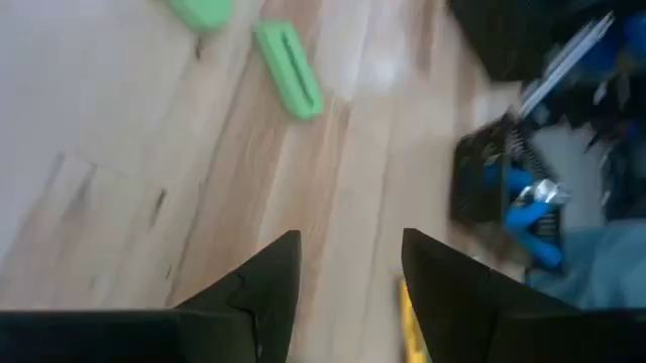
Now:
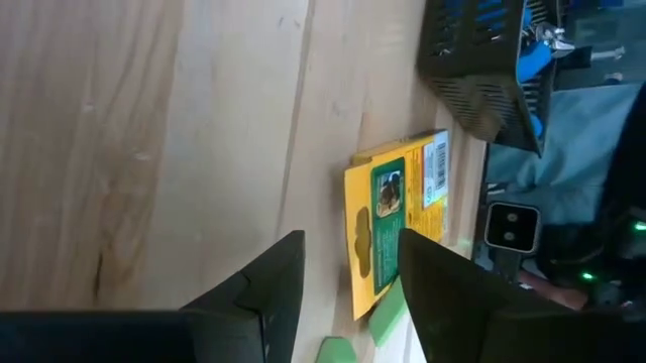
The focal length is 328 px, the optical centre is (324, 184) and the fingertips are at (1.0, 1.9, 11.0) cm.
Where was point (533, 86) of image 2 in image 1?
[550, 222]
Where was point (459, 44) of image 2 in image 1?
[474, 204]
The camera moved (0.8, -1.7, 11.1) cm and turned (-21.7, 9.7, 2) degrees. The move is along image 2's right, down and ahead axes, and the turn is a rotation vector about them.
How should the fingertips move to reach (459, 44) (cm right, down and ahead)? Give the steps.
Match in image 1: (474, 204)
Lens distortion: small
Corrected for the turn = (474, 204) rotated by (21.7, -9.7, -2) degrees = (415, 74)
Parallax in x = 415 − 459 = -44 px
Pixels from centre = 415 − 324 = 91 px
Depth = (focal length × move right − pixels from centre × move ahead) / parallax = (328 × 0.8 − 91 × 11.1) / (-44) = (262.4 − 1010.1) / (-44) = -747.7 / (-44) = 17.0 cm
Right of the camera = (x − centre x) × depth / focal length = (459 − 324) × 17.0 / 328 = 7.0 cm
Down from the camera = (y − centre y) × depth / focal length = (44 − 184) × 17.0 / 328 = -7.3 cm
From the fingertips = (right, down, depth) − fingertips = (7.0, -7.3, 17.0) − (1.0, 1.9, 11.0) = (6.0, -9.2, 6.0) cm
Would closing now pinch that exact spot? no
